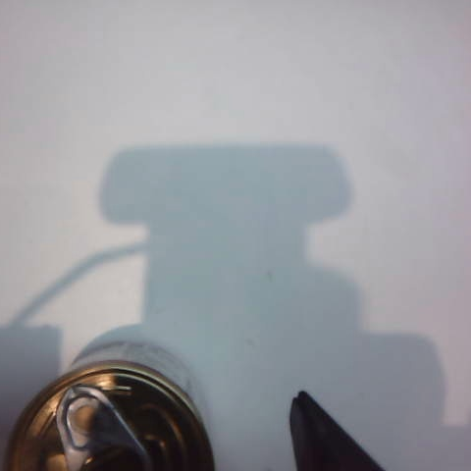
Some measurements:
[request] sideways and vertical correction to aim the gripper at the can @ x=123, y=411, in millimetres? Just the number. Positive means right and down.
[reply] [-4, 17]
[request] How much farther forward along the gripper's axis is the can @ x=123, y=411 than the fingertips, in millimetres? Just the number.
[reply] 12
